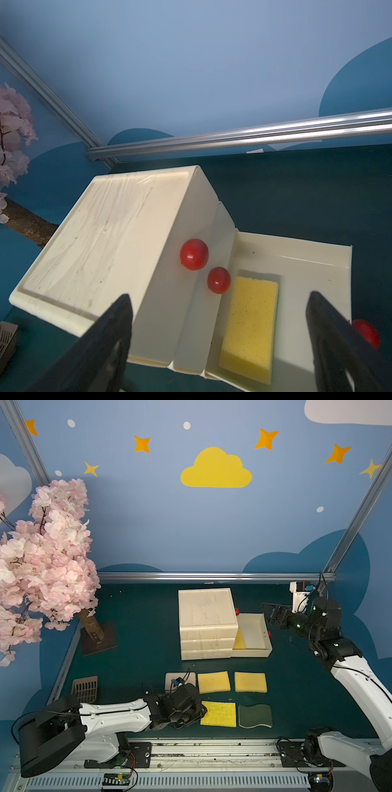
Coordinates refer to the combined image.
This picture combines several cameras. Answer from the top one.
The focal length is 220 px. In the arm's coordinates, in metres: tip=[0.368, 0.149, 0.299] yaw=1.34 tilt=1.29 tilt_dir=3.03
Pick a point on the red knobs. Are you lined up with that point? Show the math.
Red knobs: pixel (194, 253)
Where the gripper would land if lowered straight down: (303, 389)
Error right in the image ≈ -0.063 m
Error up in the image ≈ 0.088 m
Image right, in the arm's axes = (cos(yaw), sin(yaw)) = (cos(1.34), sin(1.34)) = (0.229, 0.973)
Image up, in the arm's axes = (-sin(yaw), cos(yaw)) = (-0.973, 0.229)
Move = error right × image right + error up × image up = -0.063 × (0.229, 0.973) + 0.088 × (-0.973, 0.229) = (-0.100, -0.041) m
Target = tip + move = (0.368, 0.149) + (-0.100, -0.041) = (0.268, 0.108) m
Length of the move = √((-0.100)² + (-0.041)²) = 0.108 m
Lined up (within 0.02 m)? 0.108 ≥ 0.02, so no
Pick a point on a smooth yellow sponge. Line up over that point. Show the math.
Smooth yellow sponge: pixel (250, 323)
Where the gripper would land if lowered straight down: (303, 389)
Error right in the image ≈ -0.053 m
Error up in the image ≈ 0.068 m
Image right, in the arm's axes = (cos(yaw), sin(yaw)) = (cos(1.34), sin(1.34)) = (0.229, 0.973)
Image up, in the arm's axes = (-sin(yaw), cos(yaw)) = (-0.973, 0.229)
Move = error right × image right + error up × image up = -0.053 × (0.229, 0.973) + 0.068 × (-0.973, 0.229) = (-0.078, -0.036) m
Target = tip + move = (0.368, 0.149) + (-0.078, -0.036) = (0.290, 0.113) m
Length of the move = √((-0.078)² + (-0.036)²) = 0.086 m
Lined up before the move (within 0.02 m)? 0.086 ≥ 0.02, so no
